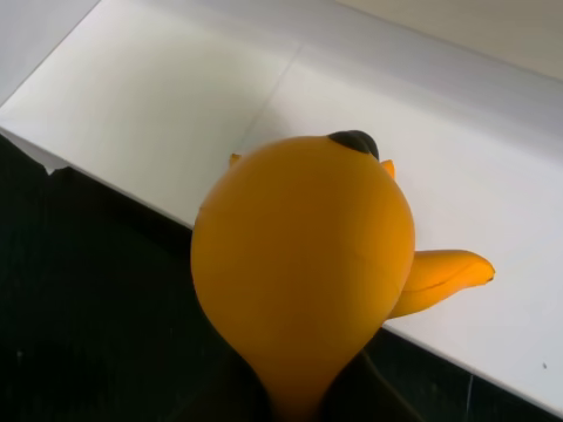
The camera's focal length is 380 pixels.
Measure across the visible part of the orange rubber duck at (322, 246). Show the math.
Real span ~ 4.9 cm
Opposite edges: (216, 328), (400, 188)
Span in pixels = sqrt((400 - 216)**2 + (328 - 188)**2) = 231 px
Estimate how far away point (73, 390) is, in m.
0.273
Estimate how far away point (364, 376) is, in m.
0.069
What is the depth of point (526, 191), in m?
0.221
